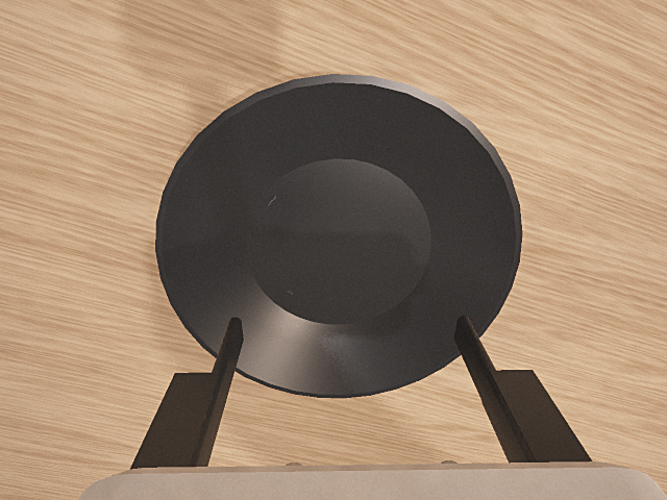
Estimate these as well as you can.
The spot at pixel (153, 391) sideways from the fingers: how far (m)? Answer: 0.123 m left
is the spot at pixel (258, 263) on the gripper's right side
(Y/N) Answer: N
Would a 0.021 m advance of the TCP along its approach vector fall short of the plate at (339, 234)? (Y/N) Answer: Y
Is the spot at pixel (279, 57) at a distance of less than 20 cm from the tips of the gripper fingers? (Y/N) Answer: Y
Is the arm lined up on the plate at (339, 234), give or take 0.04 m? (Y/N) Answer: Y
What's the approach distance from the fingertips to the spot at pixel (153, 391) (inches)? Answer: 2.2 in
